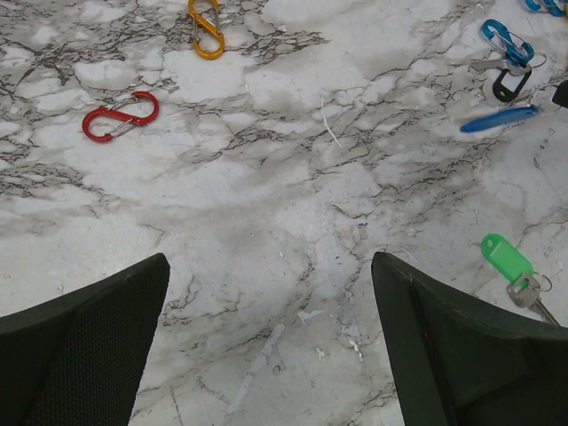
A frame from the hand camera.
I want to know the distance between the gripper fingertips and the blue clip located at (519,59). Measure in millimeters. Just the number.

297

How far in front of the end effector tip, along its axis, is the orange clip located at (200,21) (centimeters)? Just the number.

19.0

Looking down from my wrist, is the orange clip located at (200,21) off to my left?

Yes

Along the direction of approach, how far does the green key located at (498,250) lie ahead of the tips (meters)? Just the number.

0.067

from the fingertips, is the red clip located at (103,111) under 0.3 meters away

Yes

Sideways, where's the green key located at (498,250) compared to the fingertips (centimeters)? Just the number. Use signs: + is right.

+17.0

